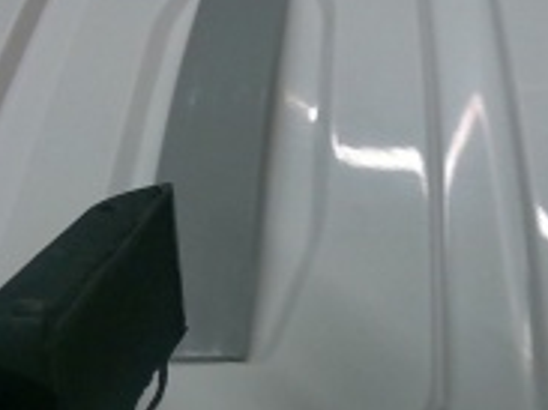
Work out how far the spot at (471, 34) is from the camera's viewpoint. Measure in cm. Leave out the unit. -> 17.0
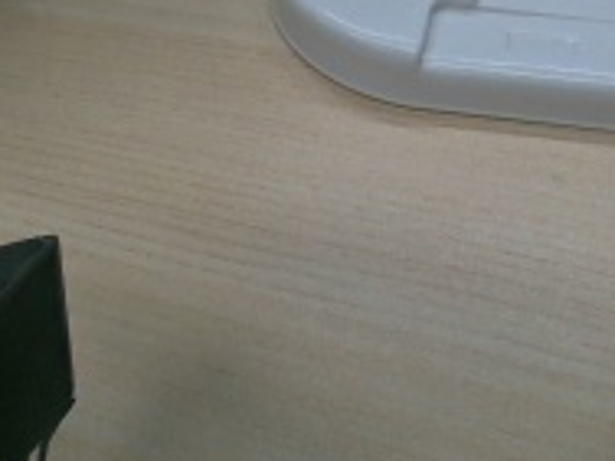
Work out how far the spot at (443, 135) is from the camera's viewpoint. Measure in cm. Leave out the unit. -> 12.9
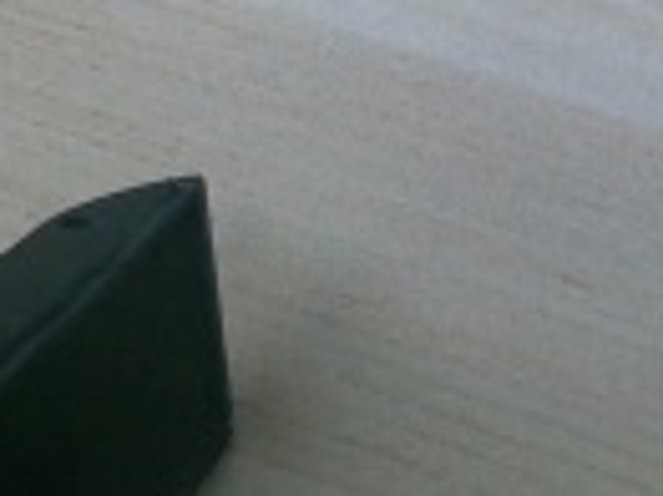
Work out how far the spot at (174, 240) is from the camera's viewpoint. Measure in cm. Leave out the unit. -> 8.1
